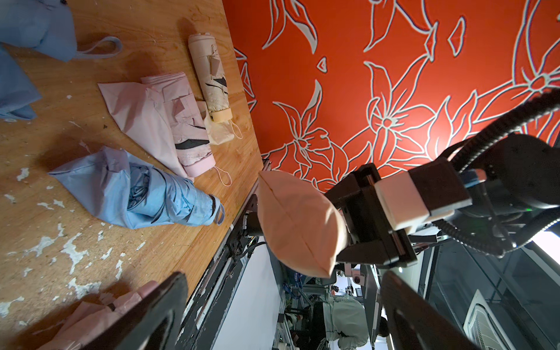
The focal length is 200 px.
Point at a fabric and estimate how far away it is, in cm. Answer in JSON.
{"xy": [319, 238], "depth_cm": 11.8}
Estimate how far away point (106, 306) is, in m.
0.21
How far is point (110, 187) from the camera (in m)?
0.19
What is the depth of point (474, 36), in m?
0.54
